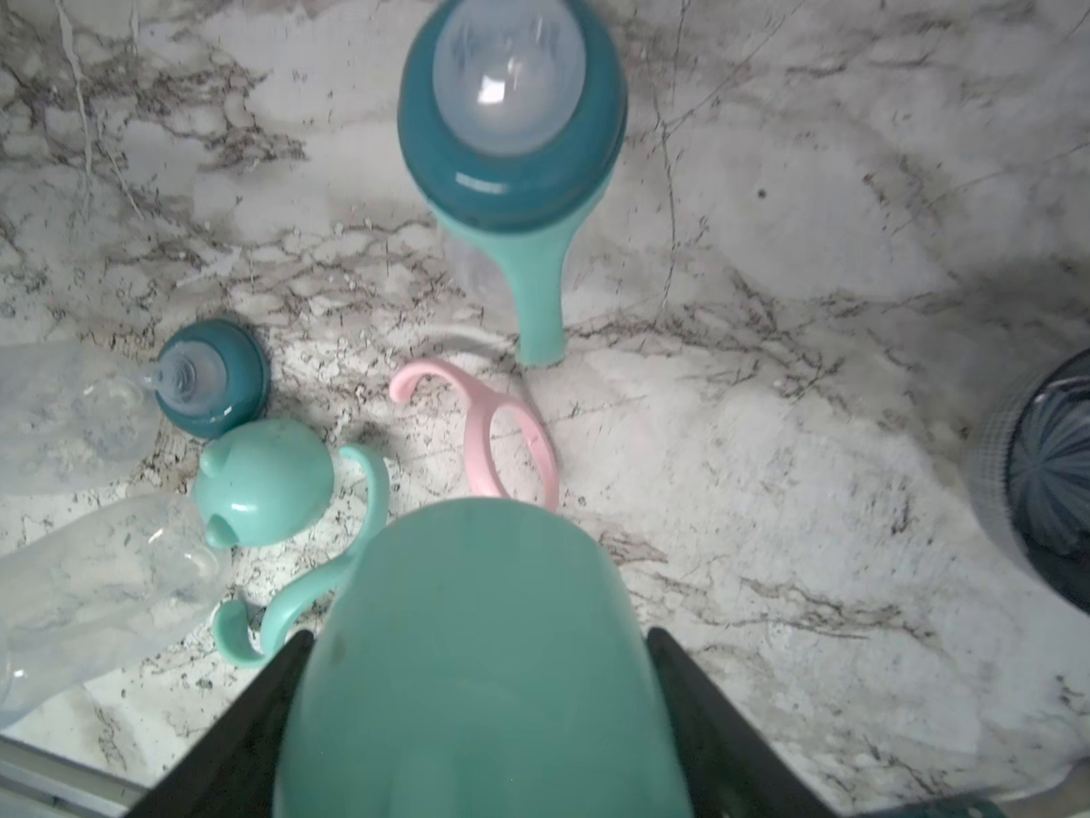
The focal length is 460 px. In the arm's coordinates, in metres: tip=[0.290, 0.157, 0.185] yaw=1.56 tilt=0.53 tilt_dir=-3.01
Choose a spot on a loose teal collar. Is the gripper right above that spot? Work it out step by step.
Loose teal collar: at (212, 376)
Spot straight below the gripper: (509, 510)
Error right in the image ≈ -0.169 m
Error up in the image ≈ 0.071 m
Image right, in the arm's axes = (cos(yaw), sin(yaw)) = (cos(1.56), sin(1.56)) = (0.011, 1.000)
Image up, in the arm's axes = (-sin(yaw), cos(yaw)) = (-1.000, 0.011)
Move = error right × image right + error up × image up = -0.169 × (0.011, 1.000) + 0.071 × (-1.000, 0.011) = (-0.073, -0.168) m
Target = tip + move = (0.290, 0.157) + (-0.073, -0.168) = (0.217, -0.011) m
Distance to move = √((-0.073)² + (-0.168)²) = 0.183 m
Lined up (within 0.02 m)? 0.183 ≥ 0.02, so no
